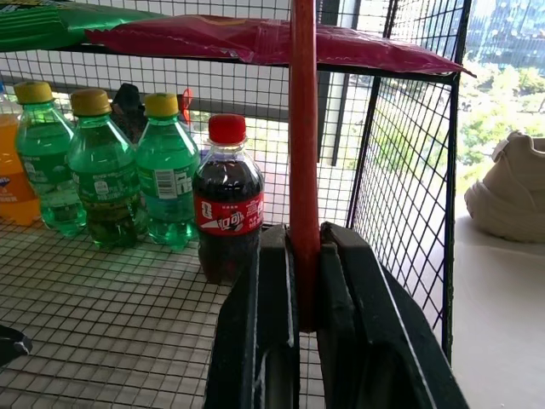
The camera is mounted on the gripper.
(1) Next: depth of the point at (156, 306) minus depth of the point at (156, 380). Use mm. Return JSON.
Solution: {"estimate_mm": 59}
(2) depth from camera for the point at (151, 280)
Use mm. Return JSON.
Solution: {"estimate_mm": 317}
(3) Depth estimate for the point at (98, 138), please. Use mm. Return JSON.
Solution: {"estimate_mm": 300}
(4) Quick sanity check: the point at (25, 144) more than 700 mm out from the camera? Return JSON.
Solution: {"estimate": false}
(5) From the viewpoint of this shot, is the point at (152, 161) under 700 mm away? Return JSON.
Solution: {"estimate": true}
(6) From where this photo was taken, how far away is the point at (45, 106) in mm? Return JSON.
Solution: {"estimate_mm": 317}
